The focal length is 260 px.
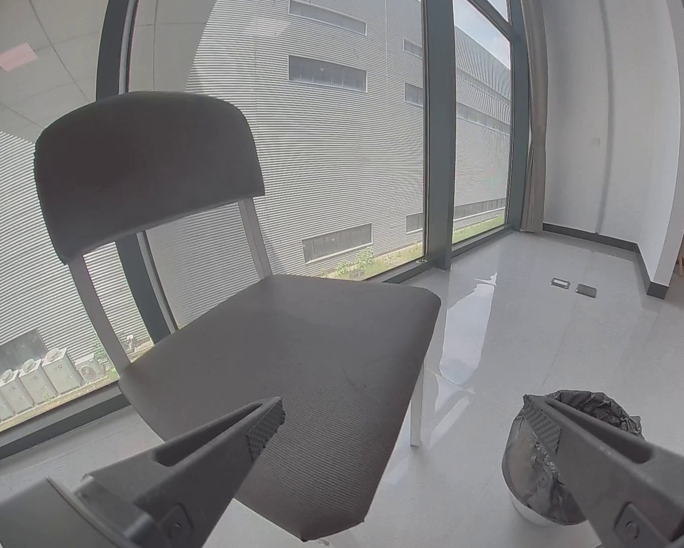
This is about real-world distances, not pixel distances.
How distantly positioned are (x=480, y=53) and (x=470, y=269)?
5.636 feet

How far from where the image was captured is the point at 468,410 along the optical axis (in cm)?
63.0

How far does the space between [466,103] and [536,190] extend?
128.9 cm

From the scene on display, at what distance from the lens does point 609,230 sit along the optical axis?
1713mm

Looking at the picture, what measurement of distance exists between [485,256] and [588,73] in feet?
7.468

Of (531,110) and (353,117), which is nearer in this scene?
(353,117)

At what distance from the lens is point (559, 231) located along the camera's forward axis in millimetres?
2147

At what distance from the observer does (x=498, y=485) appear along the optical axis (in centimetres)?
41.0

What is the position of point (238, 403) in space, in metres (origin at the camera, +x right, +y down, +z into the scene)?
(-0.106, 0.124, 0.235)

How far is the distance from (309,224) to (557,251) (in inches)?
79.65

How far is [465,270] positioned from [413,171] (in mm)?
697

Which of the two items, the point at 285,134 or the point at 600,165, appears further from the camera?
the point at 600,165

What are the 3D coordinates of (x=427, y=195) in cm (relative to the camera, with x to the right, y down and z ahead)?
(51.4, -48.9, 149.3)

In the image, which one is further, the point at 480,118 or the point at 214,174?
the point at 480,118

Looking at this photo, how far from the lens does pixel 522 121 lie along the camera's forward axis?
1914mm

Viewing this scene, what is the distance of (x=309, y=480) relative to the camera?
157 mm

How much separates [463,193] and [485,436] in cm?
165.9

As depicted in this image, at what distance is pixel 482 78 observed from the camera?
1.510m

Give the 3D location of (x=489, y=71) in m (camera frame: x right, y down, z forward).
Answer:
(1.130, -1.699, 1.552)

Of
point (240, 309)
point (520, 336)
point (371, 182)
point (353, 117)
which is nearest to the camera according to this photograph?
point (240, 309)

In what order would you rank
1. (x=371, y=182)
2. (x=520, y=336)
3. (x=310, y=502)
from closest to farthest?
(x=310, y=502) → (x=520, y=336) → (x=371, y=182)

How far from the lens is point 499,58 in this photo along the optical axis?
1597 millimetres

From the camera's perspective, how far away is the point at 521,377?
0.687 m
